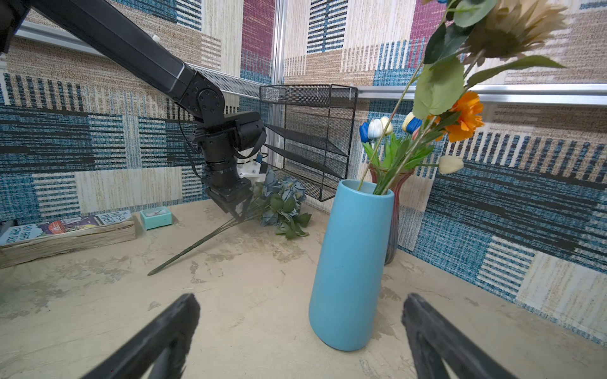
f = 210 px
**Question:** If every pixel's x is replaced by image width minus x, does the teal clock located at (156, 216) then sit to the right or left of the blue vase located at (351, 262)?
[A] left
[B] right
**Answer:** [B]

**Question:** If the blue vase located at (351, 262) were moved to exactly where the teal clock located at (156, 216) is, would it look smaller in the photo?
[A] no
[B] yes
**Answer:** [B]

**Question:** Advising a photographer using on-camera flash on two matching objects: which risks being underexposed, the teal clock located at (156, 216) or the blue vase located at (351, 262)?
[A] the teal clock
[B] the blue vase
**Answer:** [A]

**Question:** Does nudging the teal clock located at (156, 216) on its left side, as the camera sees it, move it farther or closer, relative to the blue vase located at (351, 262)?
[A] farther
[B] closer
**Answer:** [B]

